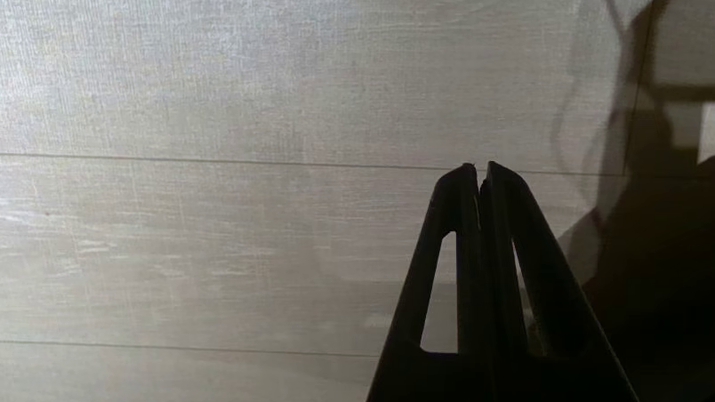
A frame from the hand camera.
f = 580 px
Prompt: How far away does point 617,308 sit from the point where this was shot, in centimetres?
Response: The depth is 51.5 cm.

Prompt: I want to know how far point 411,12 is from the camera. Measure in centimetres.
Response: Around 43.8 cm.

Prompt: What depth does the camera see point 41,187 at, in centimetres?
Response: I'd say 54.3 cm.

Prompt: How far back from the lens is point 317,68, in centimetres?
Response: 46.5 cm from the camera.

